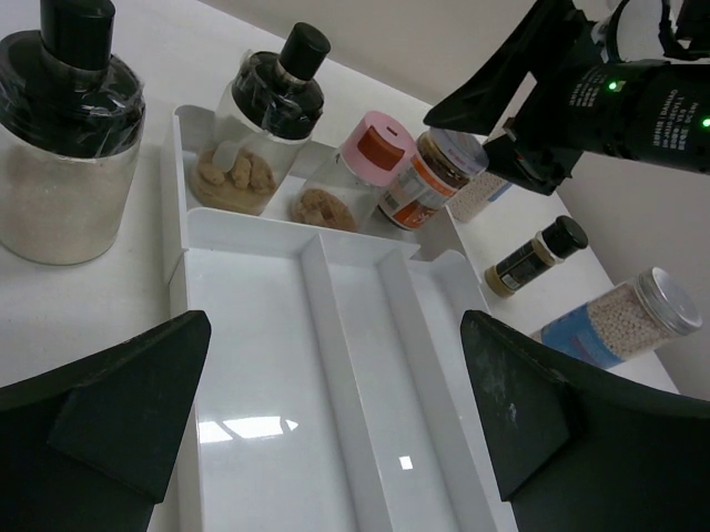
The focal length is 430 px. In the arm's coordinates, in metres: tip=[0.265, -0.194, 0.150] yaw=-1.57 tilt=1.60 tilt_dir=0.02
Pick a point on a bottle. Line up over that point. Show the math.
Bottle: at (563, 238)
Spot straight below the gripper: (205, 442)
Error right in the image ≈ 0.273 m
Error up in the image ≈ 0.218 m
Image right, in the arm's axes = (cos(yaw), sin(yaw)) = (cos(-1.57), sin(-1.57)) = (0.001, -1.000)
Image up, in the arm's axes = (-sin(yaw), cos(yaw)) = (1.000, 0.001)
Move = error right × image right + error up × image up = 0.273 × (0.001, -1.000) + 0.218 × (1.000, 0.001) = (0.218, -0.273) m
Target = tip + move = (0.265, -0.194) + (0.218, -0.273) = (0.483, -0.467) m
Length of the move = √(0.218² + (-0.273)²) = 0.349 m
Lined up already (within 0.02 m)? 0.349 ≥ 0.02, so no
